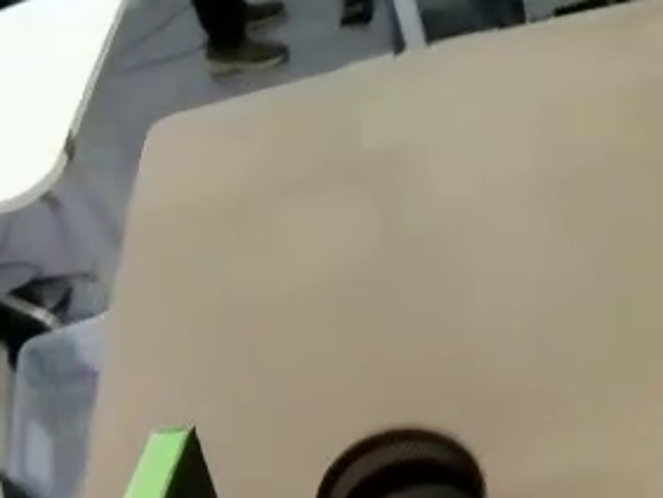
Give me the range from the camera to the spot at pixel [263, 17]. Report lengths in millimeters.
That's 3146 millimeters.

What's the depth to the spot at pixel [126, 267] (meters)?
Around 0.74 meters.

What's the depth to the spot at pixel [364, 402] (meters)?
Roughly 0.56 meters from the viewpoint.

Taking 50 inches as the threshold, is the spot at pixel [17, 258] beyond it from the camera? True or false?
True

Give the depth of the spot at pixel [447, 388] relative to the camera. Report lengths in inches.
I'd estimate 22 inches.

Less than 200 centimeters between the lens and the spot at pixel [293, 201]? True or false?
True

